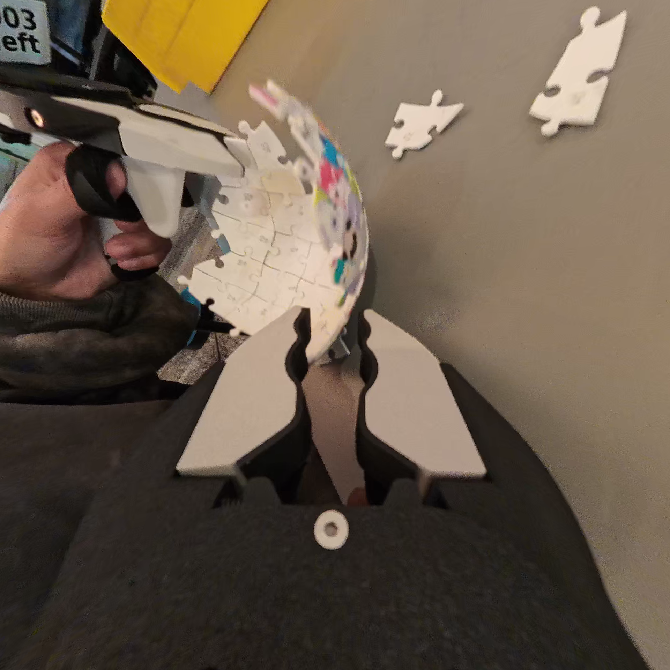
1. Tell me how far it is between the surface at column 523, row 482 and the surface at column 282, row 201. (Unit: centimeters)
16.4 cm
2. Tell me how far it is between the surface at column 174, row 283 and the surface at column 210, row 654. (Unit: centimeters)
225.4 cm
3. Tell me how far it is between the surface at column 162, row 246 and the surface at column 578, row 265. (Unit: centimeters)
25.7 cm
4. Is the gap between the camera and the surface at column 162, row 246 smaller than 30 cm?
yes
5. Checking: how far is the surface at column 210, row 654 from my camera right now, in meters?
0.037 m
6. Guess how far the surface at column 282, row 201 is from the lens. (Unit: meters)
0.162 m
